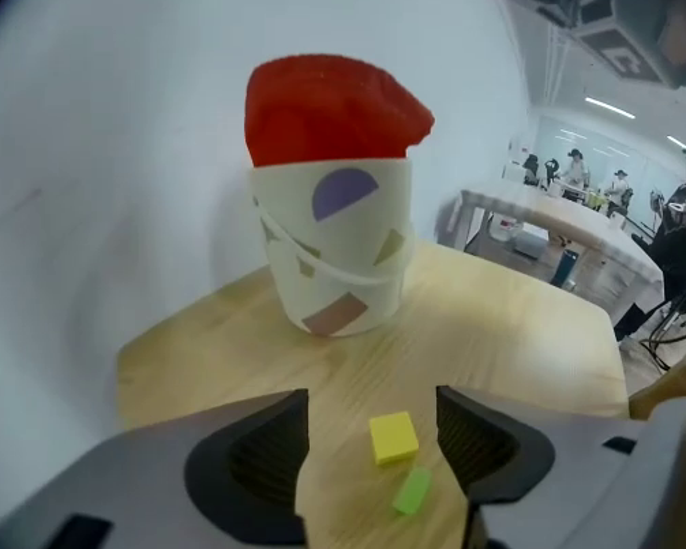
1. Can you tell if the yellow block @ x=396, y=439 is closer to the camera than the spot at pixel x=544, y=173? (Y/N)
Y.
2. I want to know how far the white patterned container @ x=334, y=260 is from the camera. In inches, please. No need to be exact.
7in.
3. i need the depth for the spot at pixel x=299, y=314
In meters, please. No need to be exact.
0.24m.
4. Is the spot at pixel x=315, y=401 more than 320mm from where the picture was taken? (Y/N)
N.
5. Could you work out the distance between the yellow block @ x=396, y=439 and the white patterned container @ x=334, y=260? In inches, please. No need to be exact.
6in.
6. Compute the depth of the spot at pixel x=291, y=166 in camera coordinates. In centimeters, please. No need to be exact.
15cm.
